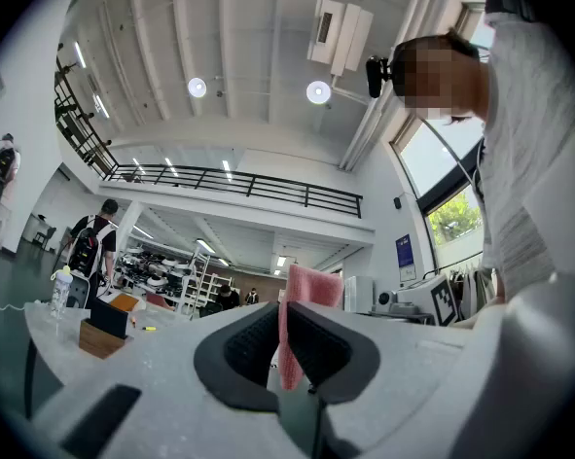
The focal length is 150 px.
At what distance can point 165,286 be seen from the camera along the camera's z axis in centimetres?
208.7

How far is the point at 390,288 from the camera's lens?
1997 millimetres

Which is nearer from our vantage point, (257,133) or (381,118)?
(381,118)

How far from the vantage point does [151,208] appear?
3.330m

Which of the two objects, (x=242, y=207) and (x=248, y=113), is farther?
(x=248, y=113)

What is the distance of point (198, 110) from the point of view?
3.942 m

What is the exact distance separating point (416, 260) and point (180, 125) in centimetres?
765.6

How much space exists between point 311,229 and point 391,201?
63.34 inches

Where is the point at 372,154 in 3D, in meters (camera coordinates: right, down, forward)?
(2.157, -1.905, 3.192)

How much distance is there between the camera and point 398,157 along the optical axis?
8.392ft

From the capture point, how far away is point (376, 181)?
296.0 centimetres

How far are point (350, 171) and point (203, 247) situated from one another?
5.266 meters

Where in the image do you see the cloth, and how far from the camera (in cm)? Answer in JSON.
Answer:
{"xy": [307, 288], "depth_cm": 12.7}

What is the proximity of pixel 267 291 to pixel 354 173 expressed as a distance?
5.704 m

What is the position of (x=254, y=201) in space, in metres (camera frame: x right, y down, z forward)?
(-0.642, -0.542, 2.770)

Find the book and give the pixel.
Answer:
[108,318]

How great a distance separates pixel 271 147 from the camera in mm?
4083

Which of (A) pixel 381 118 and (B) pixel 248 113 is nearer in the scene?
(A) pixel 381 118

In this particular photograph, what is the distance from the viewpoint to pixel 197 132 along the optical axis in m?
4.023
